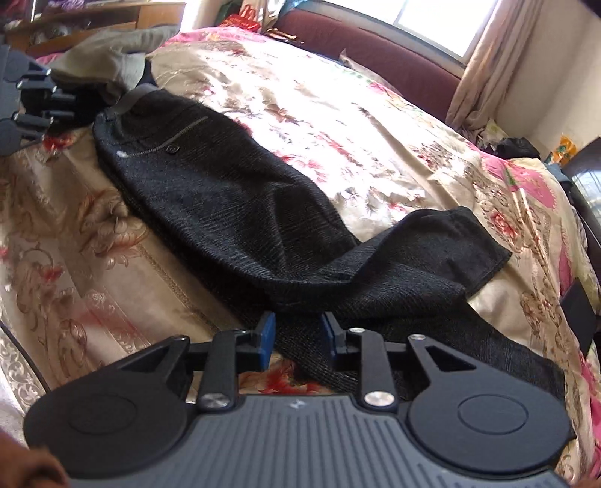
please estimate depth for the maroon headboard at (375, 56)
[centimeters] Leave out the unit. 173.8
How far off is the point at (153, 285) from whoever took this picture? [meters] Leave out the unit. 0.185
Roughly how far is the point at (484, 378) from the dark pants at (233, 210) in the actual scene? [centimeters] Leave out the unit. 23.7
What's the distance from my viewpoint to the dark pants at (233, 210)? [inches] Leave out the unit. 10.0
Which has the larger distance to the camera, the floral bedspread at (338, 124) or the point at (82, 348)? floral bedspread at (338, 124)
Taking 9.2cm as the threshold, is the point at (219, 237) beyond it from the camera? yes
